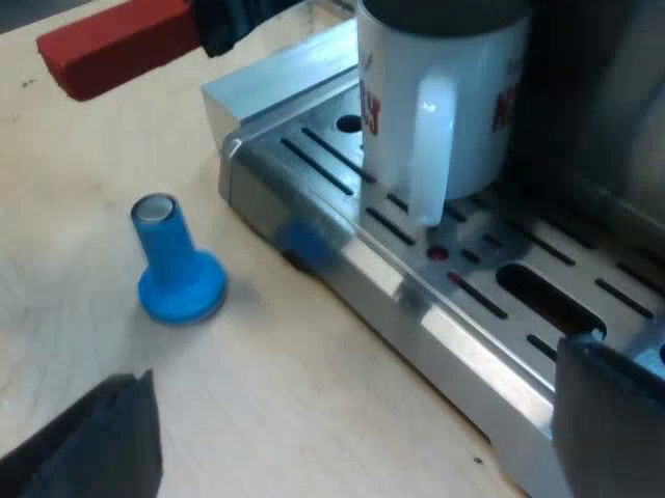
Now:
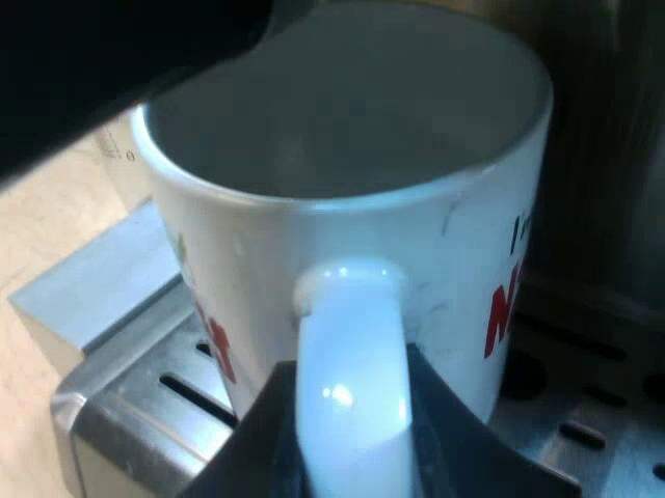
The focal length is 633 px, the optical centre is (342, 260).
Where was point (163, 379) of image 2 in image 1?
[282, 140]
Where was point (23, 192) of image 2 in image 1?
hidden
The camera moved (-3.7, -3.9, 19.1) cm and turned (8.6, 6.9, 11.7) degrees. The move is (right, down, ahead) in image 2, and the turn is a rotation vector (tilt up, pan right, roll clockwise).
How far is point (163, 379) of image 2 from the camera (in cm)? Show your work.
In image 1: (282, 140)
Lens distortion: small
Corrected for the turn = (282, 140) rotated by (-8.6, -6.9, -11.7) degrees = (192, 257)
Parallax in y = 257 - 379 = -122 px
Pixels from centre = 257 - 260 = -3 px
Depth = (focal length × move down - pixels from centre × move ahead) / parallax = (633 × (-3.9) - (-3) × 19.1) / (-122) = (-2468.7 - (-57.3)) / (-122) = -2411.4 / (-122) = 19.8 cm
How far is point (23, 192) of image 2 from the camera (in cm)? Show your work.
In image 1: hidden, so can't triangulate
Estimated depth ≈ 40.4 cm
